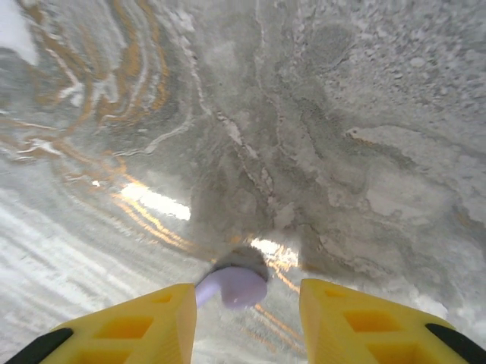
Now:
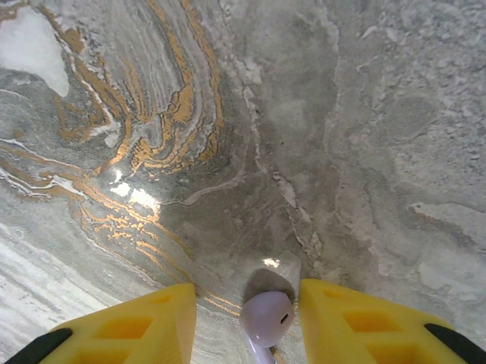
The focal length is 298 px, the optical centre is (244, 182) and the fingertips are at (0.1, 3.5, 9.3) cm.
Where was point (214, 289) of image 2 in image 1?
[183, 234]
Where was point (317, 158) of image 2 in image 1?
[254, 95]
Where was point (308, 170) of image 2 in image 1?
[247, 107]
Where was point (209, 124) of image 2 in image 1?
[156, 75]
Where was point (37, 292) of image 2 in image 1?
[34, 251]
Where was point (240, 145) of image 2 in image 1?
[184, 91]
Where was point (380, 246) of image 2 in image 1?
[326, 175]
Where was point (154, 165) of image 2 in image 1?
[115, 119]
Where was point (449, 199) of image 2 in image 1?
[383, 121]
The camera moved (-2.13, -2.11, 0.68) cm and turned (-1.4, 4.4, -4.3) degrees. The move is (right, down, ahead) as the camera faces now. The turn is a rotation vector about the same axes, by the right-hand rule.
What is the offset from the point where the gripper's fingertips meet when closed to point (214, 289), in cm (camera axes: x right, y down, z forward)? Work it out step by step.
In image 1: (183, 234)
Lens distortion: small
Corrected for the turn = (183, 234) rotated by (1.4, -4.4, 4.3) degrees = (155, 222)
Parallax in y = 222 - 289 = -67 px
Pixels from centre = 222 - 182 = 40 px
Depth = (focal length · move down - pixels from centre · move ahead) / parallax = (298 · (-2.11) - 40 · 0.68) / (-67) = (-628.78 - 27.2) / (-67) = -655.98 / (-67) = 9.8 cm
Right of the camera = (x - centre x) · depth / focal length = (214 - 244) · 9.8 / 298 = -1.0 cm
Down from the camera = (y - centre y) · depth / focal length = (289 - 182) · 9.8 / 298 = 3.5 cm
Offset = (right, down, depth) - fingertips = (-1.0, 3.5, 9.8) - (0.1, 3.5, 9.3) = (-1.1, 0.0, 0.5) cm
Would the fingertips close on that exact spot? yes
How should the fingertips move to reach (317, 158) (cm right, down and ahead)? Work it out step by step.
In image 1: (254, 95)
Lens distortion: small
Corrected for the turn = (254, 95) rotated by (1.4, -4.4, 4.3) degrees = (238, 87)
Parallax in x = 238 - 317 = -79 px
Pixels from centre = 238 - 244 = -6 px
Depth = (focal length · move right - pixels from centre · move ahead) / parallax = (298 · (-2.13) - (-6) · 0.68) / (-79) = (-634.74 - (-4.08)) / (-79) = -630.66 / (-79) = 8.0 cm
Right of the camera = (x - centre x) · depth / focal length = (317 - 244) · 8.0 / 298 = 2.0 cm
Down from the camera = (y - centre y) · depth / focal length = (158 - 182) · 8.0 / 298 = -0.6 cm
Offset = (right, down, depth) - fingertips = (2.0, -0.6, 8.0) - (0.1, 3.5, 9.3) = (1.9, -4.1, -1.3) cm
Would the fingertips close on that exact spot? no
